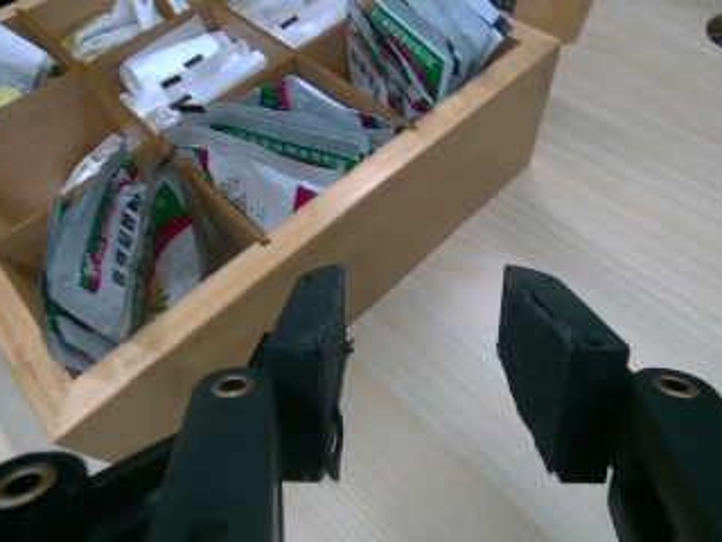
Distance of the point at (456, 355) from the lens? 21.1 cm
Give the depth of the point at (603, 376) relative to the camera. 6.8 cm
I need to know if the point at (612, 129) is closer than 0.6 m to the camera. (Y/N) Y
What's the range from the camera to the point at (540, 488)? 18.1 cm
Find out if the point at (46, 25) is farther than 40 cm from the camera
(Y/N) N
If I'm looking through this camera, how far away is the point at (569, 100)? 28.7 cm
